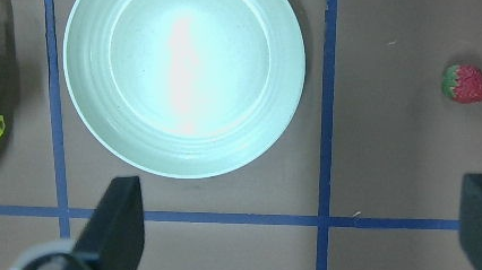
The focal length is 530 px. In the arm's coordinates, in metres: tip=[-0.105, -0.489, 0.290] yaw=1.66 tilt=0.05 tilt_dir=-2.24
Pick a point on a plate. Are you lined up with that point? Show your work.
Plate: pixel (183, 64)
Spot straight below the gripper: (296, 48)
Gap right in the image ≈ -0.094 m
Gap up in the image ≈ -0.015 m
Image right, in the arm's axes = (cos(yaw), sin(yaw)) = (cos(1.66), sin(1.66)) = (-0.089, 0.996)
Image up, in the arm's axes = (-sin(yaw), cos(yaw)) = (-0.996, -0.089)
Move = gap right × image right + gap up × image up = -0.094 × (-0.089, 0.996) + (-0.015) × (-0.996, -0.089) = (0.023, -0.092) m
Goal = tip + move = (-0.105, -0.489) + (0.023, -0.092) = (-0.082, -0.581) m
Distance to move = √(0.023² + (-0.092)²) = 0.095 m
Lined up (within 0.02 m)? 0.095 ≥ 0.02, so no
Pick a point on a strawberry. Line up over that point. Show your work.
Strawberry: pixel (465, 85)
Spot straight below the gripper: (296, 48)
Gap right in the image ≈ 0.132 m
Gap up in the image ≈ -0.030 m
Image right, in the arm's axes = (cos(yaw), sin(yaw)) = (cos(1.66), sin(1.66)) = (-0.089, 0.996)
Image up, in the arm's axes = (-sin(yaw), cos(yaw)) = (-0.996, -0.089)
Move = gap right × image right + gap up × image up = 0.132 × (-0.089, 0.996) + (-0.030) × (-0.996, -0.089) = (0.018, 0.134) m
Goal = tip + move = (-0.105, -0.489) + (0.018, 0.134) = (-0.087, -0.355) m
Distance to move = √(0.018² + 0.134²) = 0.135 m
Lined up before the move (within 0.02 m)? 0.135 ≥ 0.02, so no
